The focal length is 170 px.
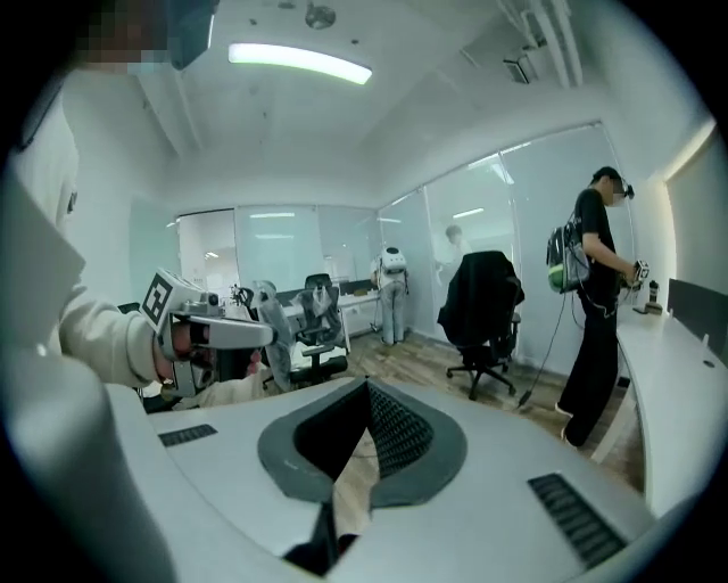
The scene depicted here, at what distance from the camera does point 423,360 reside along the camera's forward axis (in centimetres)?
193.4

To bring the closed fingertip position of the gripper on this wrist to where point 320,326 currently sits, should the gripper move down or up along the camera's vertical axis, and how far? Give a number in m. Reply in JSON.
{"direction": "down", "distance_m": 0.361}

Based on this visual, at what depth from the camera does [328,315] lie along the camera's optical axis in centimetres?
201.9

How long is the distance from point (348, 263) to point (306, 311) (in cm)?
116.2

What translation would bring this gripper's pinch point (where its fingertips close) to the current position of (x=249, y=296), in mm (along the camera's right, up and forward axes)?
(-1111, 1, 1341)

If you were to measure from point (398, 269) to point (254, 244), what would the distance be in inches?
79.88

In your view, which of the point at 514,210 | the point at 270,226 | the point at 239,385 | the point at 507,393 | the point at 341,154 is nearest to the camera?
the point at 507,393

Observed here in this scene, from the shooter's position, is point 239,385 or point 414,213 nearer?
point 239,385

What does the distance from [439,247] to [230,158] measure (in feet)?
10.649

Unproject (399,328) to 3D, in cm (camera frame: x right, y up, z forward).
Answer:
(49.3, -55.5, 248.2)

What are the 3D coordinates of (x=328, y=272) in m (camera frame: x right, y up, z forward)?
(-0.607, 0.292, 2.647)

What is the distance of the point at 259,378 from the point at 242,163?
9.689 feet

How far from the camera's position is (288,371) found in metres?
1.136

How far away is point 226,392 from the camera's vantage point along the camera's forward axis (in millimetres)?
1444

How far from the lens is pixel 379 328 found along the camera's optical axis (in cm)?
315.8

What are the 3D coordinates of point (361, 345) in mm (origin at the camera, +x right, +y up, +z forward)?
(-86, -849, 2594)

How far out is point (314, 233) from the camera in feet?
8.147

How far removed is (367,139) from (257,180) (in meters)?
1.988

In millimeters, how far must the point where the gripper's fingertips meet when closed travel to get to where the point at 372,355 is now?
2263

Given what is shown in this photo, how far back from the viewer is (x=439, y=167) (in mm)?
1823

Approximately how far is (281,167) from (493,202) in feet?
9.301

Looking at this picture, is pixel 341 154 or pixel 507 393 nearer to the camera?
pixel 507 393

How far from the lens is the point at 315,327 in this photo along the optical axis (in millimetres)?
1934

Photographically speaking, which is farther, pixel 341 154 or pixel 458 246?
pixel 341 154

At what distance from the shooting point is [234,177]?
1781mm

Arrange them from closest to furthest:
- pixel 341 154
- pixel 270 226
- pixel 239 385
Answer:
1. pixel 239 385
2. pixel 270 226
3. pixel 341 154

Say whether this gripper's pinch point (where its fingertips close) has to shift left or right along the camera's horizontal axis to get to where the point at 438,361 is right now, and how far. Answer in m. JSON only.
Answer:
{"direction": "right", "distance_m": 0.853}
